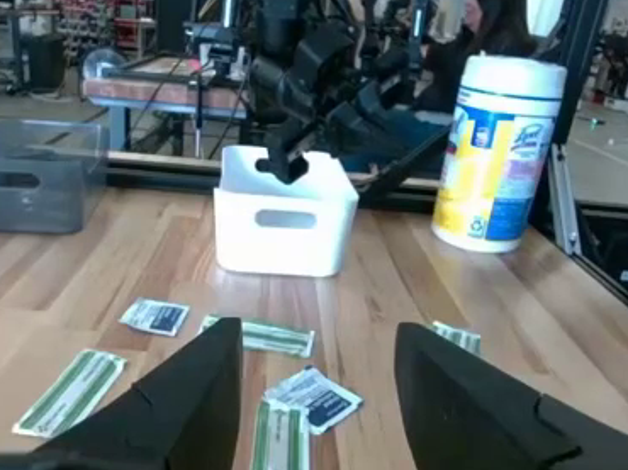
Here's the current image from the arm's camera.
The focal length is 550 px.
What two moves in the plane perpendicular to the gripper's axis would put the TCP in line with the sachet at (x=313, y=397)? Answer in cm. Right: 1 centimetre; down: 16 centimetres.
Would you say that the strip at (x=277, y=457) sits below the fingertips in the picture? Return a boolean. True.
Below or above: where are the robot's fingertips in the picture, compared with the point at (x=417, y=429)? In the picture, the robot's fingertips are above the point at (x=417, y=429).
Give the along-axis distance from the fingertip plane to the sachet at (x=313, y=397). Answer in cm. Roughly 22 centimetres.
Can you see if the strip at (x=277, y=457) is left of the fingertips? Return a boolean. True
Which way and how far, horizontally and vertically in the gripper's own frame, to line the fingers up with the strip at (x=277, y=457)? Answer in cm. You'd move 1 centimetre left and 17 centimetres down.
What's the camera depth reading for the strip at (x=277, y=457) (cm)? Roughly 32 centimetres.
